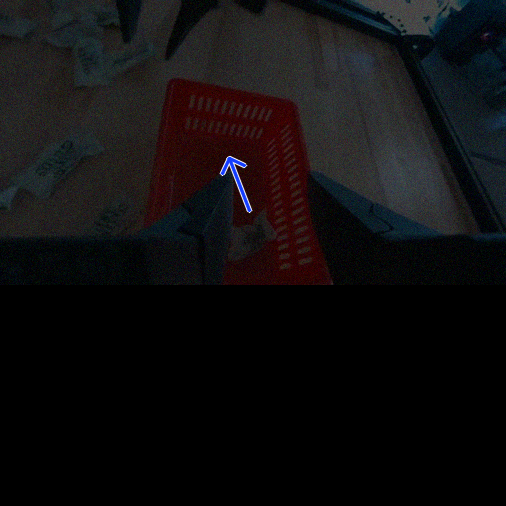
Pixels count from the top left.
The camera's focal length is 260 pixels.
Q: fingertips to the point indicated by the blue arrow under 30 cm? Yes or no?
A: yes
